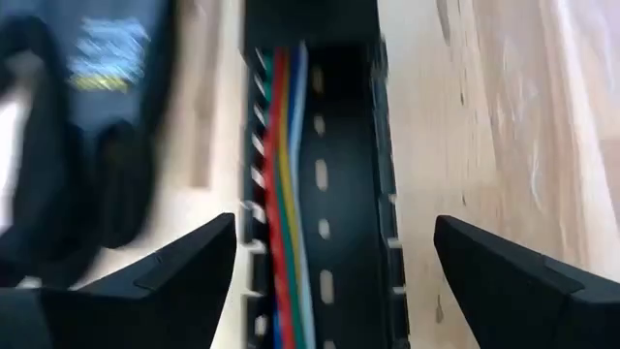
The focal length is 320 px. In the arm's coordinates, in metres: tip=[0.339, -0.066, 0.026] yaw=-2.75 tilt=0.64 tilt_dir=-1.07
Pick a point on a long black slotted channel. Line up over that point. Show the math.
Long black slotted channel: at (333, 145)
Where the gripper would land: (341, 238)
Offset right in the picture ≈ -0.003 m
Offset up in the picture ≈ 0.040 m
Picture right, in the arm's axes = (cos(yaw), sin(yaw)) = (cos(-2.75), sin(-2.75)) = (-0.924, -0.382)
Picture up, in the arm's axes = (-sin(yaw), cos(yaw)) = (0.382, -0.924)
Move = offset right * picture right + offset up * picture up = -0.003 * (-0.924, -0.382) + 0.040 * (0.382, -0.924) = (0.018, -0.036) m
Goal = tip + move = (0.339, -0.066) + (0.018, -0.036) = (0.357, -0.102) m
Distance to move = sqrt(0.018^2 + (-0.036)^2) = 0.040 m
Lined up to begin with (within 0.02 m)? 0.040 >= 0.02, so no
